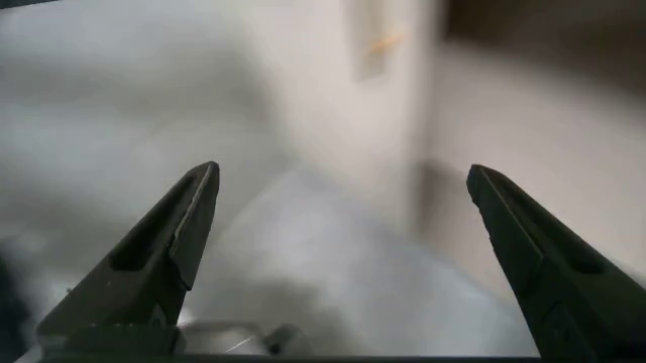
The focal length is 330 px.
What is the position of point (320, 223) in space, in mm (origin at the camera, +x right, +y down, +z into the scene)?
(-3, 116, 909)

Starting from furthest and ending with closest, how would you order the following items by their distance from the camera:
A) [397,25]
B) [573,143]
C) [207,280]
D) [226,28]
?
1. [207,280]
2. [226,28]
3. [573,143]
4. [397,25]

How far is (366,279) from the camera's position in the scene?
2.651 feet

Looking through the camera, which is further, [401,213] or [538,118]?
[401,213]

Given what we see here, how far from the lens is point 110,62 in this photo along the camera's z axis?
20.44 inches

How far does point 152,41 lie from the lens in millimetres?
545

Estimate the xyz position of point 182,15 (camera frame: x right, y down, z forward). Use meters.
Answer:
(-0.234, -0.279, 0.552)

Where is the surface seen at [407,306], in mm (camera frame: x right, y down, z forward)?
(197, 288, 760)

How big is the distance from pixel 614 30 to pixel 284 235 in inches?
30.31

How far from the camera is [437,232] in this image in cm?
67.8

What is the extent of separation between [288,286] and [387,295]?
0.244 m

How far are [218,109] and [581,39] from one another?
642mm

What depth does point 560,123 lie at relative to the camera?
1.427ft

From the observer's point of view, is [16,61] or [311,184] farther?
[311,184]

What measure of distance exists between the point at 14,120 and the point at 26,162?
0.238ft

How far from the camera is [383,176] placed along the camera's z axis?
585 millimetres

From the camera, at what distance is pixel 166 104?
0.622m

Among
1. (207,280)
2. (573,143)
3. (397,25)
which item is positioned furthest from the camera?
(207,280)

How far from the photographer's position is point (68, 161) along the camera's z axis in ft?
1.833

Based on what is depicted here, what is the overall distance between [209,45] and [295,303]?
1.973ft

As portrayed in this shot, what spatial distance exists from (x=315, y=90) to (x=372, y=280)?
1.620 ft

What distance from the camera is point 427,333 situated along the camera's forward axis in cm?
72.3
